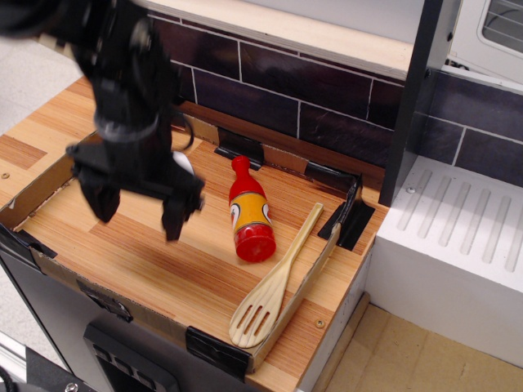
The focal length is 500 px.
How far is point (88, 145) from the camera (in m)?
0.358
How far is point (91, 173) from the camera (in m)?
0.360
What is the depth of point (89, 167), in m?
0.359
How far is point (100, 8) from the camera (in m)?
0.229
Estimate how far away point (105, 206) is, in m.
0.387
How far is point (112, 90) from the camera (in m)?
0.284
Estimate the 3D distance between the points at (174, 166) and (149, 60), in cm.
9.9
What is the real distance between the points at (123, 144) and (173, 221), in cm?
8.0
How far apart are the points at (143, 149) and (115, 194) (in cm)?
9.5
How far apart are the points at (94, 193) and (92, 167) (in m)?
0.021
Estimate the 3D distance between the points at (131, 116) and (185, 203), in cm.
8.5
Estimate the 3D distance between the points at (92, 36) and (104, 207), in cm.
18.0
